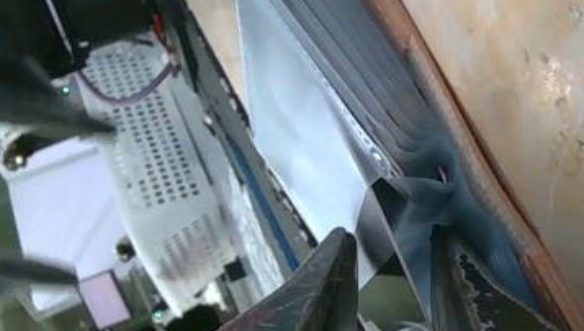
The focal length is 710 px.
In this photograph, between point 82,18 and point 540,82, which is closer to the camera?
point 540,82

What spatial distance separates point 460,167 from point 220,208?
2.649ft

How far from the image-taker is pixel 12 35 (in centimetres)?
53.4

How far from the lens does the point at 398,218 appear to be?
128 mm

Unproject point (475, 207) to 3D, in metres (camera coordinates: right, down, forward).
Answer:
(0.032, 0.007, 0.119)

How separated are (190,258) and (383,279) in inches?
32.51

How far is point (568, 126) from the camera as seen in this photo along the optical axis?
0.09 metres

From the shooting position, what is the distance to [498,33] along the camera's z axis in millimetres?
97

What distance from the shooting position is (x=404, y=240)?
13.1 centimetres

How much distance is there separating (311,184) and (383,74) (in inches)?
2.01

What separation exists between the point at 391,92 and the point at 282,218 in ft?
0.98

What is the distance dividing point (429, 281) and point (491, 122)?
40 mm

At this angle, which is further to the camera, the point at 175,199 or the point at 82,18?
the point at 175,199

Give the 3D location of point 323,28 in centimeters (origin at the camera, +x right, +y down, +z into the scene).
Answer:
(0.6, -2.5, 13.0)

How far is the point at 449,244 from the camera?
0.406 feet

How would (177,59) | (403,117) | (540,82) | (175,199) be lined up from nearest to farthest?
1. (540,82)
2. (403,117)
3. (177,59)
4. (175,199)

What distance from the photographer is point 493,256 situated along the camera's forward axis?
0.393 ft

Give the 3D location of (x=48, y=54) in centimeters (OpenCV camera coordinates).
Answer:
(-17.4, -8.1, 55.2)

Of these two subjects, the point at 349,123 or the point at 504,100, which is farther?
the point at 349,123

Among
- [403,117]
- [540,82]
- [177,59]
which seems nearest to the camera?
[540,82]

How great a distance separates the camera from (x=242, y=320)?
0.319 ft

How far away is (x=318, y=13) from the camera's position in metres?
0.13

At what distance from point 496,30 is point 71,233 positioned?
452.0 centimetres
